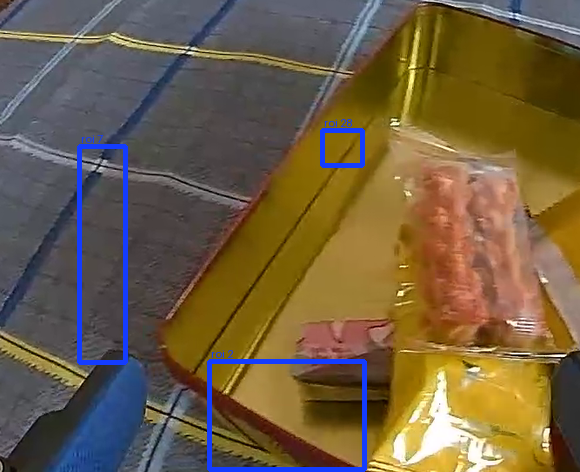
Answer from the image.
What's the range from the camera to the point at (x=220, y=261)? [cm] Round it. 19 cm
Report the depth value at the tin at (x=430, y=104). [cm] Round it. 29 cm
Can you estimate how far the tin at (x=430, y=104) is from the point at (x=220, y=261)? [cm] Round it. 17 cm
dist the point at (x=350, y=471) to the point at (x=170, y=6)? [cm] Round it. 36 cm
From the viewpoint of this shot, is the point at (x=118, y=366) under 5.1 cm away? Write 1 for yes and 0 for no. 0
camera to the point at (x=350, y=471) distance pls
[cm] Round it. 14 cm
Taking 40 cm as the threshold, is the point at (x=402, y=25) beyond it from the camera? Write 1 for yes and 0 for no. 0
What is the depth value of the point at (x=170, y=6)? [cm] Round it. 38 cm
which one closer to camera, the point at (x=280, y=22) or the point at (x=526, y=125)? the point at (x=526, y=125)
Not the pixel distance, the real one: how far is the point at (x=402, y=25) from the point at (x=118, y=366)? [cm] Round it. 23 cm
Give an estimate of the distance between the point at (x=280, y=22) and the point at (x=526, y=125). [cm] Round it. 18 cm
